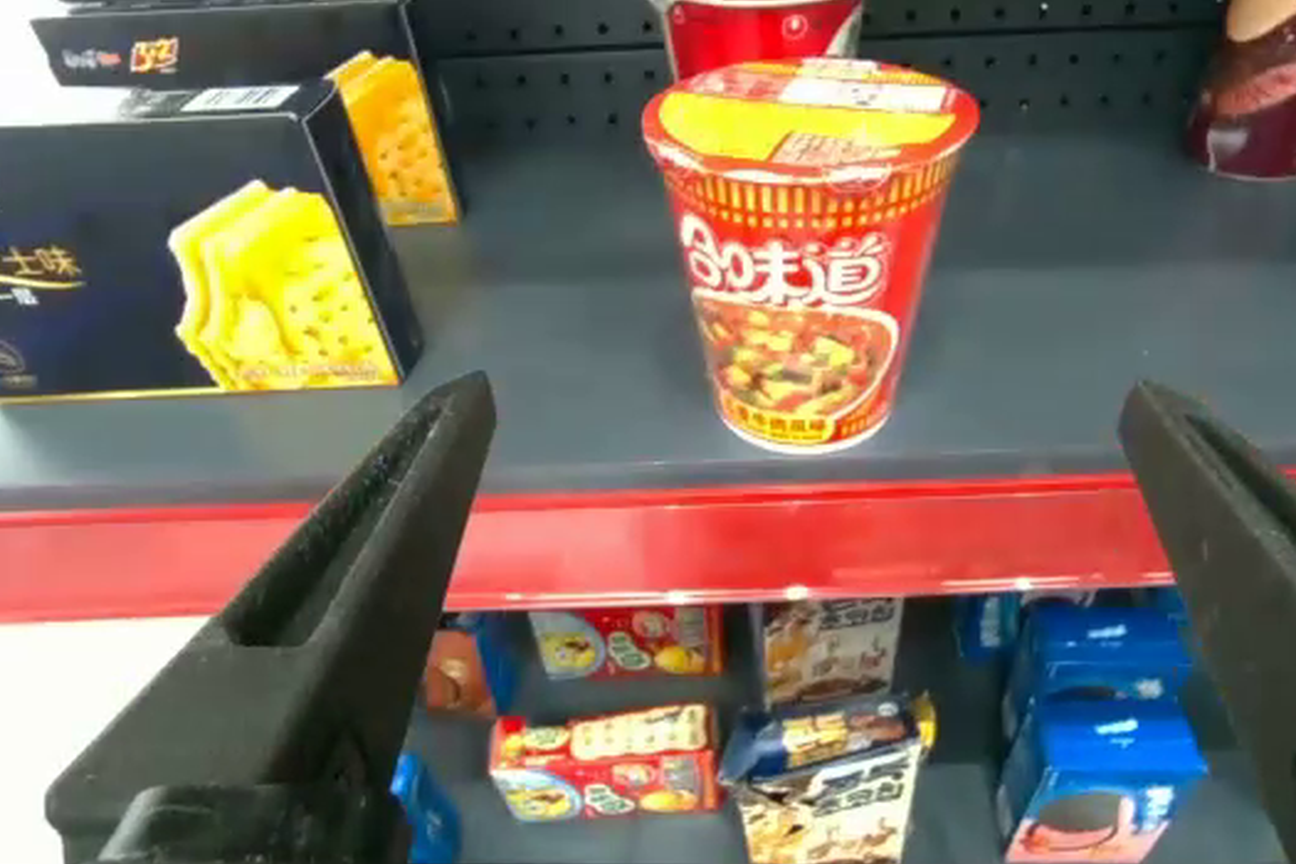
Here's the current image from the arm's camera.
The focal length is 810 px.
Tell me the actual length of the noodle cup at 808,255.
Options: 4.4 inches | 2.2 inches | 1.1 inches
4.4 inches
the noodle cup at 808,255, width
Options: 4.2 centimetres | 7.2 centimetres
7.2 centimetres
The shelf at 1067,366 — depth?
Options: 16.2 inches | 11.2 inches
11.2 inches
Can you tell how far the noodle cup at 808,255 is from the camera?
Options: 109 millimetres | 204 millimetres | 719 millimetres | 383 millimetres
204 millimetres
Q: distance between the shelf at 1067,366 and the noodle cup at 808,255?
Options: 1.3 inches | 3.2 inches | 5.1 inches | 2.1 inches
5.1 inches
